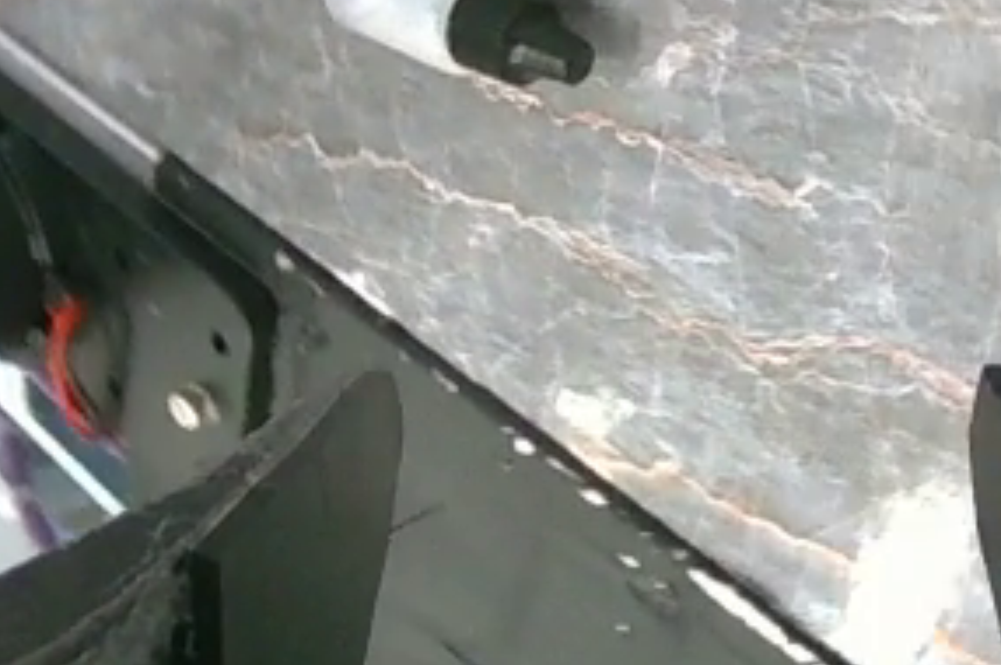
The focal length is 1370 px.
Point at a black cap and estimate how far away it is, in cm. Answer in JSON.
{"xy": [512, 36], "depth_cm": 22.7}
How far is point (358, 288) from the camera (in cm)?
29.4
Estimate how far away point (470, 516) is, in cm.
28.8
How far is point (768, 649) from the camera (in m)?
0.246
